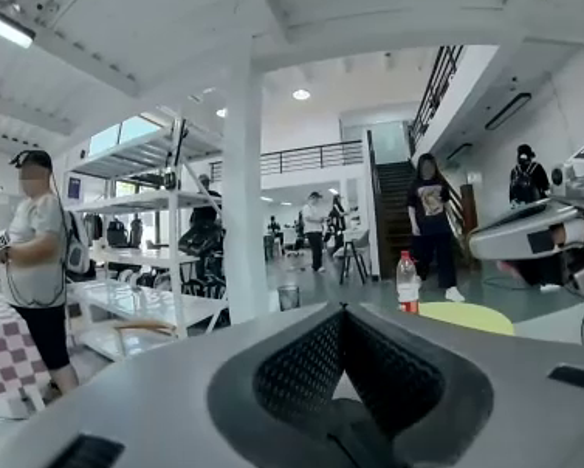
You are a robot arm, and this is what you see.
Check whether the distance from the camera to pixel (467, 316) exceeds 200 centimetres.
No
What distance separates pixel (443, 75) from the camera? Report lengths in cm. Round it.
The range from the camera to pixel (443, 75) is 276 centimetres.
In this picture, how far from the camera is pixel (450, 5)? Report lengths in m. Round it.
From the viewpoint of this photo, pixel (450, 5) is 1.02 metres away.
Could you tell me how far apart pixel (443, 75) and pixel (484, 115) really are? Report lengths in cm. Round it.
A string stretched from pixel (443, 75) to pixel (484, 115) would measure 102 centimetres.
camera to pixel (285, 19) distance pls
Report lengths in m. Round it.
Relative to the camera, pixel (285, 19) sits at a depth of 1.44 metres.
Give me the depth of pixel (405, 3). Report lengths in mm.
Along the camera's viewing axis, pixel (405, 3) is 1134 millimetres out.
